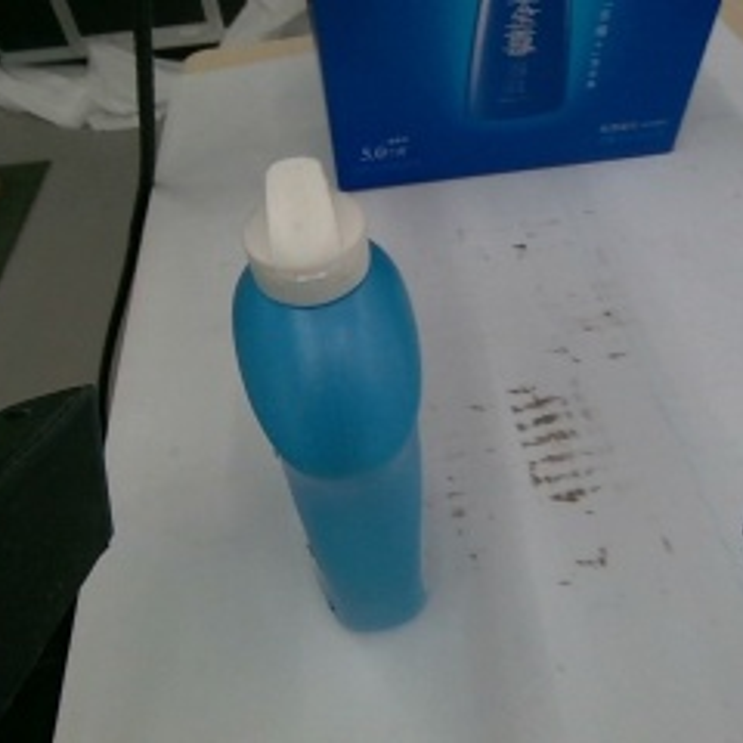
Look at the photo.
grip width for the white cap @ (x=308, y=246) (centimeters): 3.1
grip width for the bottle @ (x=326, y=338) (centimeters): 4.7
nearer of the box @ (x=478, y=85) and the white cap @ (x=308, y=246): white cap
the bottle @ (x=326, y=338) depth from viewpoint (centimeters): 17.6
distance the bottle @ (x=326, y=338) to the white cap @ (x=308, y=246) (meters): 0.025
